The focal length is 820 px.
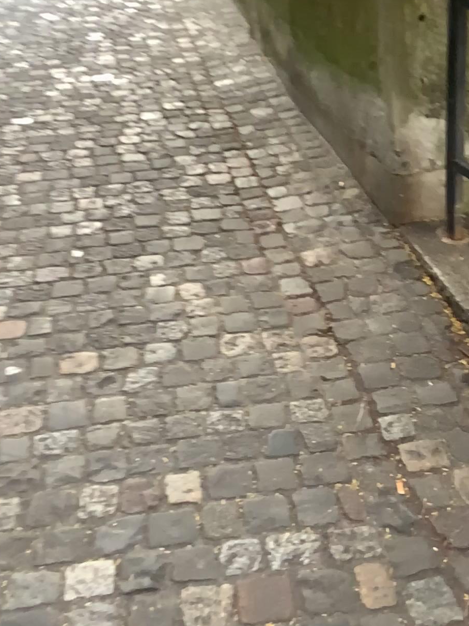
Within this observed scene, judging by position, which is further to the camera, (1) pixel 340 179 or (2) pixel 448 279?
(1) pixel 340 179

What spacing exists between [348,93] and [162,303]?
112 cm

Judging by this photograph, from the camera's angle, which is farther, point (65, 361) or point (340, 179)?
point (340, 179)

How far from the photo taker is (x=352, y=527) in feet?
5.62

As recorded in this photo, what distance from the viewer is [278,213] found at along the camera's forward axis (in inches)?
116

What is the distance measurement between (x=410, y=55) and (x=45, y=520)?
1.70 metres

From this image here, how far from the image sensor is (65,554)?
170 cm

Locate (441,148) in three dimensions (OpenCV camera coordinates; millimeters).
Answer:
(657, -524, 2550)

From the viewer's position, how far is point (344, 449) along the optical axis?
1907mm

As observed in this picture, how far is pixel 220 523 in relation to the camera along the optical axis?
5.74 ft

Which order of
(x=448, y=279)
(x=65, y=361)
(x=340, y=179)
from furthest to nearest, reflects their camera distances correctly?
(x=340, y=179), (x=448, y=279), (x=65, y=361)

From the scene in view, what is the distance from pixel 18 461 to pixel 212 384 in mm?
512

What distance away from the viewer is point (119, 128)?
12.4 feet

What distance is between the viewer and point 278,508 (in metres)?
1.77

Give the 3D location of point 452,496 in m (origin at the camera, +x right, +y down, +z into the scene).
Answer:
(0.47, 0.39, 1.76)

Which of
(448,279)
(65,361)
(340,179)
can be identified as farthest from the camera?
(340,179)

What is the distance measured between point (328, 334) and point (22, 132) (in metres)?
2.11

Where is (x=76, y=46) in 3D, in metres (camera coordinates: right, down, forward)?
(-0.96, -1.61, 4.96)

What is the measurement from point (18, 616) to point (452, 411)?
3.49 feet

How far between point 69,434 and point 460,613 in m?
0.98

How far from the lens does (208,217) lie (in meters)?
2.97

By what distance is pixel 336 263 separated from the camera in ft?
8.61

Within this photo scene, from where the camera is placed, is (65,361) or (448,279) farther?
(448,279)
